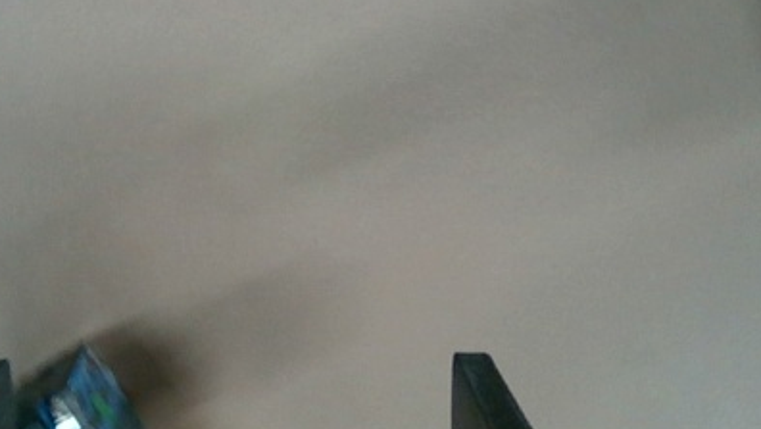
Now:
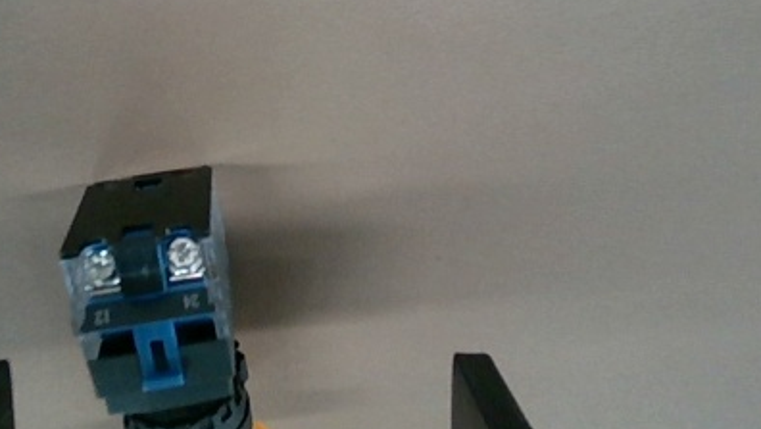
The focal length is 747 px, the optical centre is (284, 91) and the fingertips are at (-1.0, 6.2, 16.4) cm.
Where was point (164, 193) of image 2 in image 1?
[51, 374]
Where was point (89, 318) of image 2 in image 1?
out of view
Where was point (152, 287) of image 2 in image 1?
out of view
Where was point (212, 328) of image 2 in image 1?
out of view
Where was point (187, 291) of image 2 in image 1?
out of view
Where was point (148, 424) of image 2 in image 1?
out of view
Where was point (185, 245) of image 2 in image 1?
[59, 404]
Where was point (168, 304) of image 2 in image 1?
out of view
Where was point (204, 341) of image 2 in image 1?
out of view
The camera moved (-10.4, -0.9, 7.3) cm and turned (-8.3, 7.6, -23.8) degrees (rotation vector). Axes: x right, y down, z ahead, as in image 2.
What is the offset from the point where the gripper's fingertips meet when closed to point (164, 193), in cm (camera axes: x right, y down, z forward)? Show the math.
In image 1: (51, 374)
Lens distortion: small
Without the rotation = (51, 374) rotated by (8.3, -7.6, 23.8) degrees = (-127, 132)
Parallax in x = -127 - 164 = -291 px
Pixels from centre = -127 - 284 = -411 px
Depth = (focal length * move right - pixels from centre * move ahead) / parallax = (747 * (-10.4) - (-411) * 7.3) / (-291) = (-7768.8 - (-3000.3)) / (-291) = -4768.5 / (-291) = 16.4 cm
Right of the camera = (x - centre x) * depth / focal length = (164 - 284) * 16.4 / 747 = -2.6 cm
Down from the camera = (y - centre y) * depth / focal length = (193 - 91) * 16.4 / 747 = 2.2 cm
Offset = (right, down, depth) - fingertips = (-2.6, 2.2, 16.4) - (-1.0, 6.2, 16.4) = (-1.6, -4.0, 0.0) cm
Would closing now pinch that exact spot? no
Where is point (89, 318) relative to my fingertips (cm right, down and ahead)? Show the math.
In image 1: out of view, so can't triangulate
Depth by eye: about 14.8 cm
Right of the camera = (x - centre x) * depth / focal length = (89 - 284) * 14.8 / 747 = -3.9 cm
Down from the camera = (y - centre y) * depth / focal length = (318 - 91) * 14.8 / 747 = 4.5 cm
Offset = (right, down, depth) - fingertips = (-3.9, 4.5, 14.8) - (-1.0, 6.2, 16.4) = (-2.9, -1.7, -1.6) cm
Would closing now pinch that exact spot? no
